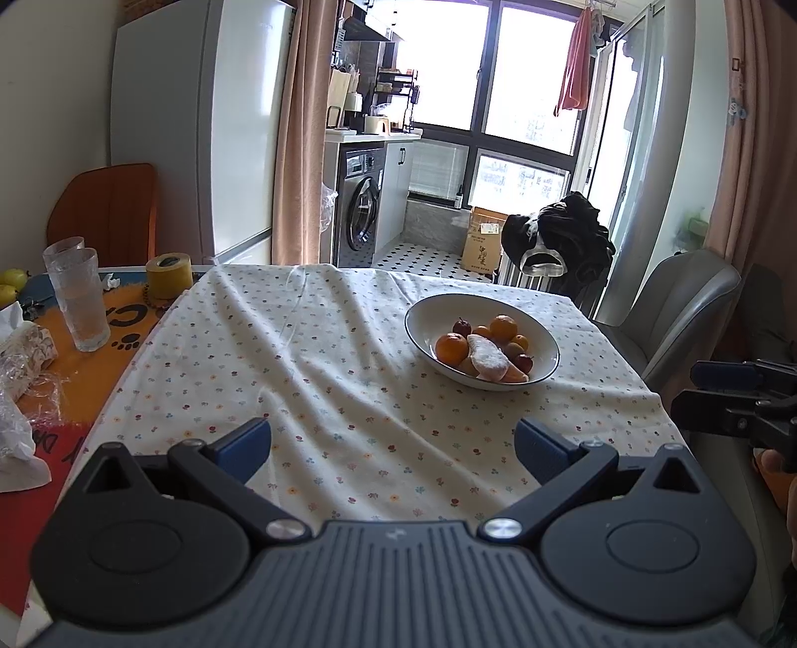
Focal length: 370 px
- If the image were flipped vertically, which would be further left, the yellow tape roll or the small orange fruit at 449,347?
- The yellow tape roll.
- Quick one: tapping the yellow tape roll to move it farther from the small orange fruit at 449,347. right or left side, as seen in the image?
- Right.
